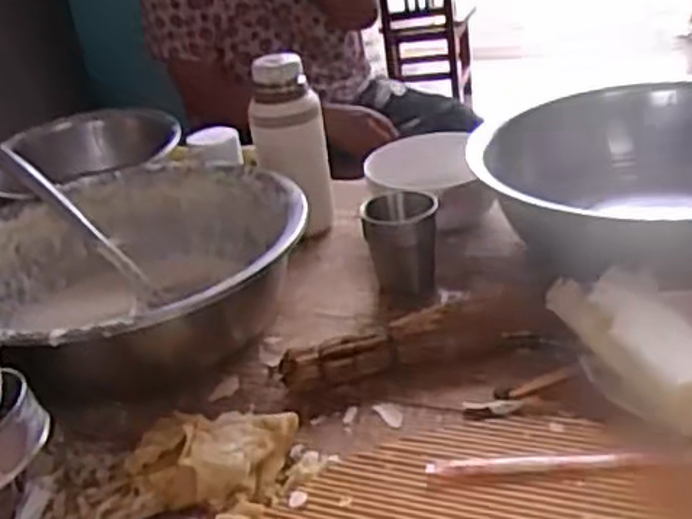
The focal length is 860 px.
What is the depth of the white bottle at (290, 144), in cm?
98.9
